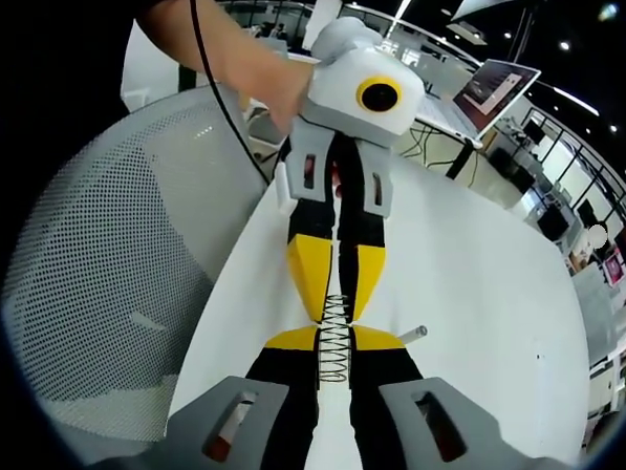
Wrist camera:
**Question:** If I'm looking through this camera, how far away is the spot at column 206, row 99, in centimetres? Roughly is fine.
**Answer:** That's 19 centimetres.

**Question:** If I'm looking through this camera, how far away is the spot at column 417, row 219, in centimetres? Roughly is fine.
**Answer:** That's 37 centimetres.

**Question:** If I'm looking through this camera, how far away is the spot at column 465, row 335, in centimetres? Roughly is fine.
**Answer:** That's 24 centimetres.

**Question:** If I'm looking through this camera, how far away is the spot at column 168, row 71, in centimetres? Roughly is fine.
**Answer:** That's 132 centimetres.

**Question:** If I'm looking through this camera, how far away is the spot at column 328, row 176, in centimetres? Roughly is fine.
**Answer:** That's 14 centimetres.

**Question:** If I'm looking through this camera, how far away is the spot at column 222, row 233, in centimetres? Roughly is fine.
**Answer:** That's 27 centimetres.

